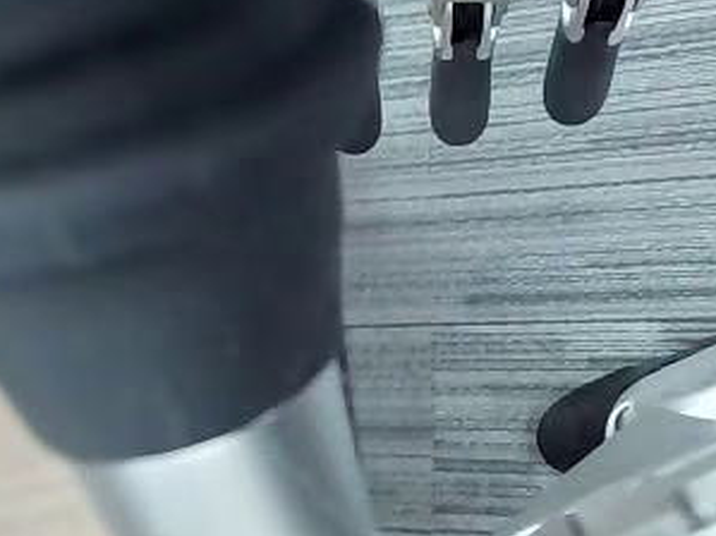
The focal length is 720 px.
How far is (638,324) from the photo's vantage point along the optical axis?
0.593 meters

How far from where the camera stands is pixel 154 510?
6.0 cm

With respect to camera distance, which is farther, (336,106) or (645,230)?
(645,230)

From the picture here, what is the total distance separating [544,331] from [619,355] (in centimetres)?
6.3

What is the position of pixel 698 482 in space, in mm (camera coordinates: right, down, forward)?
(72, 45, 149)

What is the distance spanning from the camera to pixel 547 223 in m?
0.629

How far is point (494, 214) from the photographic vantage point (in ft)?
2.117

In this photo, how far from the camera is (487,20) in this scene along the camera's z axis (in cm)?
17.0

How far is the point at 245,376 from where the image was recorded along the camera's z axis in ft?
0.186

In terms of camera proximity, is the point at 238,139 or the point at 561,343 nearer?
the point at 238,139

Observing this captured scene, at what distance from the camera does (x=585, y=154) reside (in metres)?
0.627

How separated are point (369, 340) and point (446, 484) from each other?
145mm

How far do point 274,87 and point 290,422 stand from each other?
0.089 feet

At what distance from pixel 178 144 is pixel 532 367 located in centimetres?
59.5

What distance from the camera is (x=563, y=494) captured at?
225 mm

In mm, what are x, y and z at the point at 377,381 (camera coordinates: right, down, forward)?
(17, 104, 656)

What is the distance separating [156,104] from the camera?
1.91 inches

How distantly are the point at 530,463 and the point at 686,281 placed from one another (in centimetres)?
19.7

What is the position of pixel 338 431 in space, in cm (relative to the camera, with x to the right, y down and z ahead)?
(-0.2, 1.6, 6.8)

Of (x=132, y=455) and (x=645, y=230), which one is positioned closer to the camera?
(x=132, y=455)

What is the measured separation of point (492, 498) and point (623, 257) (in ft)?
0.764
